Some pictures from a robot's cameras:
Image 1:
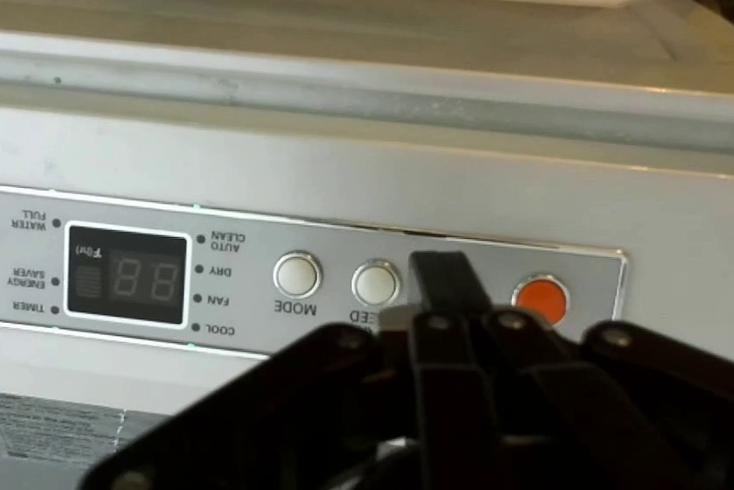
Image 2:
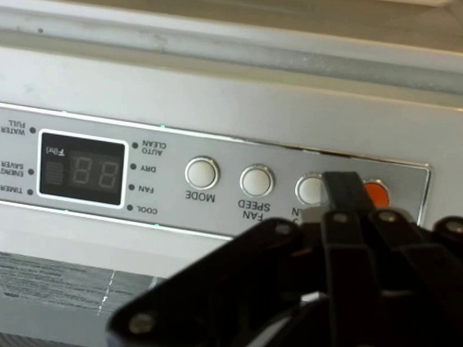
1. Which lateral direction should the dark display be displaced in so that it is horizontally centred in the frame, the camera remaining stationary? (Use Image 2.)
right
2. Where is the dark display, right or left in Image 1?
left
